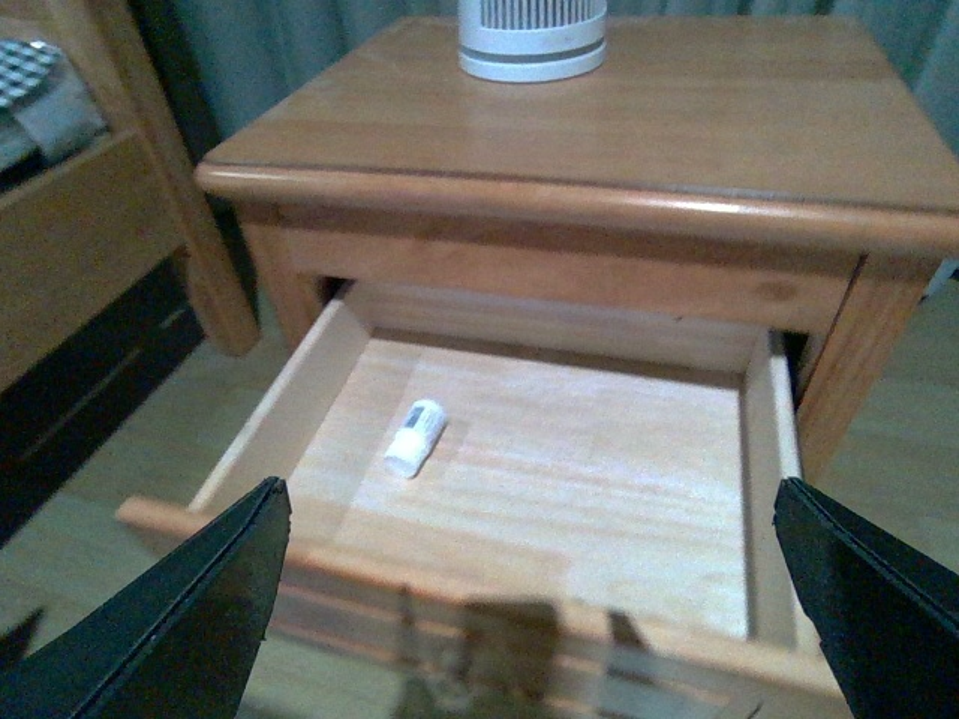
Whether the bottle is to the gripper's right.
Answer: No.
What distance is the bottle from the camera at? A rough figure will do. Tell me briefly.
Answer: About 0.45 m.
